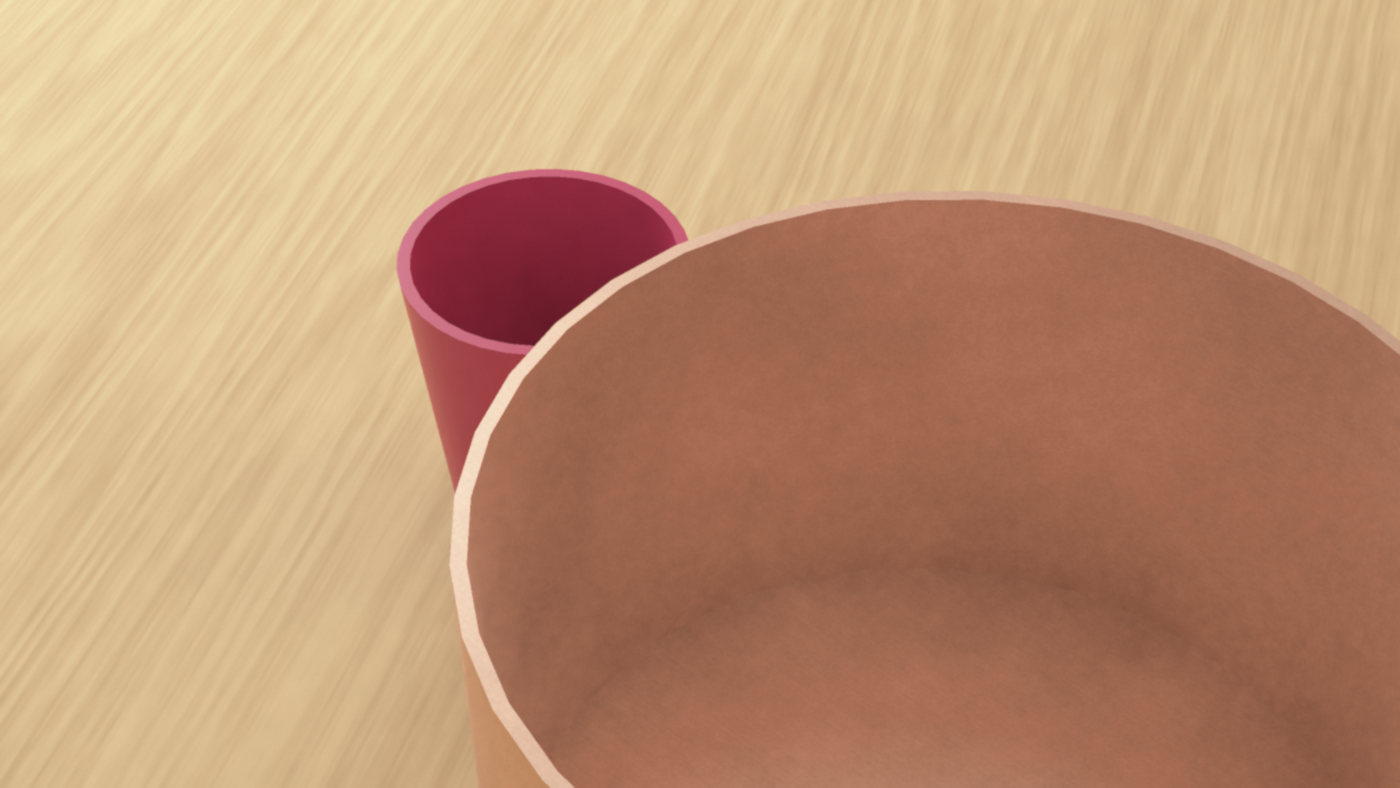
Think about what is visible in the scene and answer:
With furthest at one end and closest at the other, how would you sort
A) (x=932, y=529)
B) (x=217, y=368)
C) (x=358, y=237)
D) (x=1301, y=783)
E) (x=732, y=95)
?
(x=732, y=95)
(x=358, y=237)
(x=217, y=368)
(x=932, y=529)
(x=1301, y=783)

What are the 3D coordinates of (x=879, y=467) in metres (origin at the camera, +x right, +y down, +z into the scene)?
(0.042, 0.017, 0.548)

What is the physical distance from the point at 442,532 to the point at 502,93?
0.190m

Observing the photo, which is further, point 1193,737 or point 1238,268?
point 1193,737

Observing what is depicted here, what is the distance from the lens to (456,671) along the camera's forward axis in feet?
1.802

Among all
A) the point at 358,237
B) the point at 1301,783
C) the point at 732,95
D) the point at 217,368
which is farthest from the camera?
the point at 732,95

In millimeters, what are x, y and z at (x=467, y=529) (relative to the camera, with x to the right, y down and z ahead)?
(-42, 25, 423)

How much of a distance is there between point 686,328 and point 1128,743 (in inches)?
5.56

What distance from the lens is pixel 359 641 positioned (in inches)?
21.88

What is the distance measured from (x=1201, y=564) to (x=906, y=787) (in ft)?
0.283

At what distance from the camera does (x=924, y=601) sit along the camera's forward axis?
0.562 metres

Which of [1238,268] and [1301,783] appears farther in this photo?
[1301,783]

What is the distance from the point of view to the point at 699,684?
0.542 m

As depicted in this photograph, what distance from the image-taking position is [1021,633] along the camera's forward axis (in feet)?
1.820

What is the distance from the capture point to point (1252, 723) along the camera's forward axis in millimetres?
535

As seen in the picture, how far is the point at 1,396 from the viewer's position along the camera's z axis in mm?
618

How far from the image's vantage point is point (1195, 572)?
0.539 m

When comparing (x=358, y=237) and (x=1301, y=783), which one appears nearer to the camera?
(x=1301, y=783)

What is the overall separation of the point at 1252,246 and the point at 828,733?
0.225 meters

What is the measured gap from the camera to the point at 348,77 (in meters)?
0.728

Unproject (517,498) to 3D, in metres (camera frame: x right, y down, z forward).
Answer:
(-0.036, 0.021, 0.466)

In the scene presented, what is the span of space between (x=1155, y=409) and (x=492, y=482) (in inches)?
6.26

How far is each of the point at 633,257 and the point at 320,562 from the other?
10.8cm
